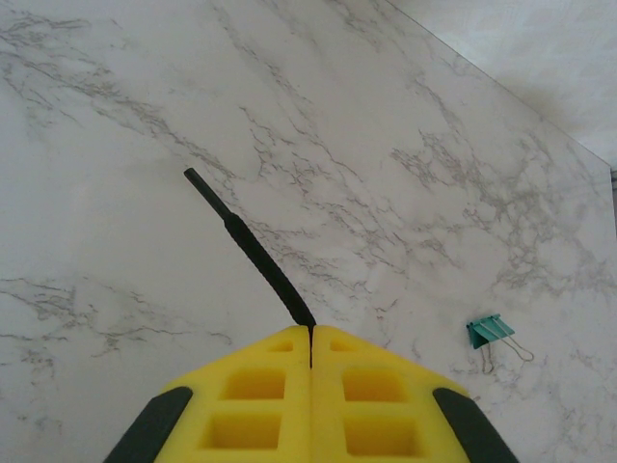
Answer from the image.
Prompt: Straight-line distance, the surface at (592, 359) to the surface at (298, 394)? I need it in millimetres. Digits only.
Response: 647

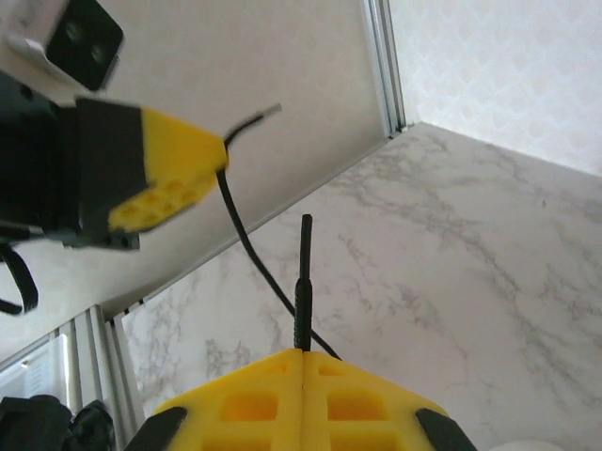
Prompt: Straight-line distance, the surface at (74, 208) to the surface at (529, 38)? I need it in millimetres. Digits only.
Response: 594

